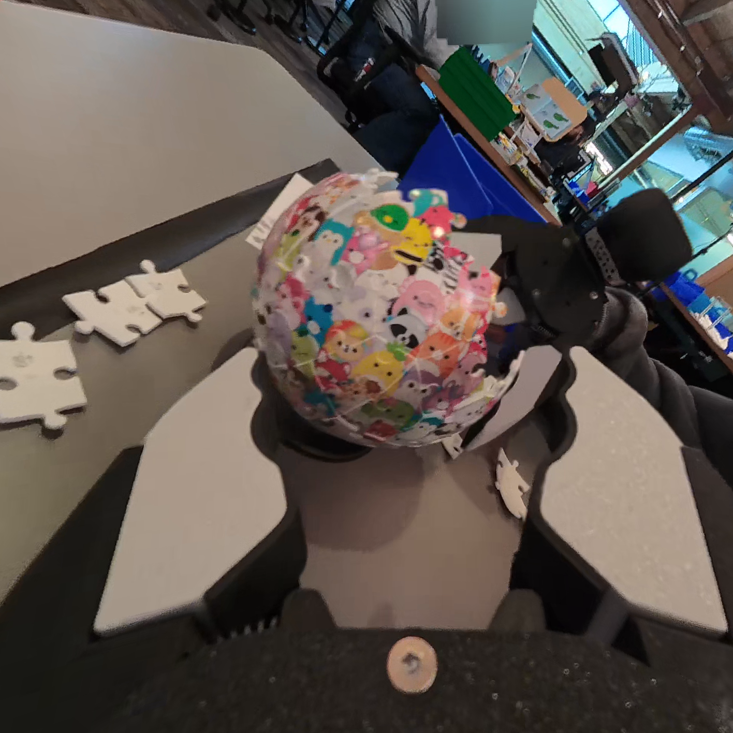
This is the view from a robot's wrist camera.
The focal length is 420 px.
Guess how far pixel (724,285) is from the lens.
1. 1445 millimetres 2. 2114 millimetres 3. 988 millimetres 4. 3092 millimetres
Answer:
2
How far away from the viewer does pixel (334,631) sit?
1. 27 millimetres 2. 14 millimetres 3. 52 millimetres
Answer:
3
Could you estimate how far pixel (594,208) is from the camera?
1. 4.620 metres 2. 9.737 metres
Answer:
1
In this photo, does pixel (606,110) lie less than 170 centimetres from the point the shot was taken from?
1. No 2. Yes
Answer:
1
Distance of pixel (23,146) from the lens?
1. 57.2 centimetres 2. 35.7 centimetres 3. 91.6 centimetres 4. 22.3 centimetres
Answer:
4
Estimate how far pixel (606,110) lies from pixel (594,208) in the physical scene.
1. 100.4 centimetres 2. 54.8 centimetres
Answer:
1
